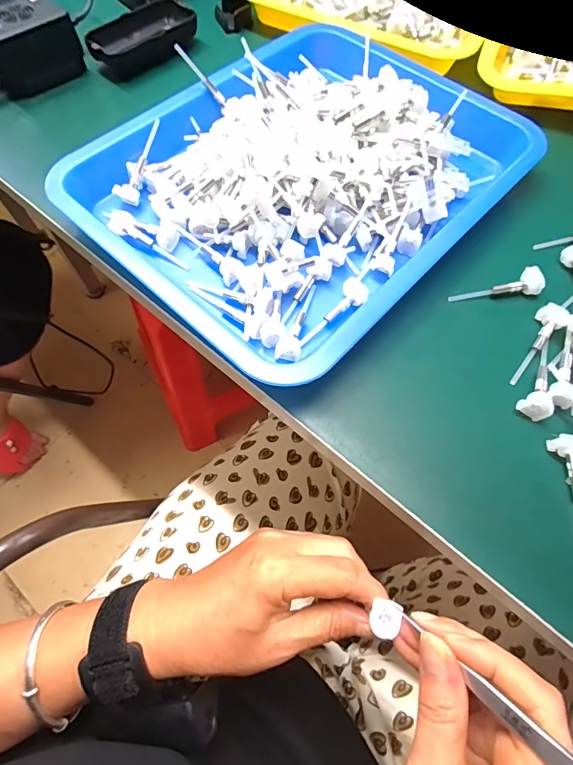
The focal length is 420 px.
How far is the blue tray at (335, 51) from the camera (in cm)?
32.3
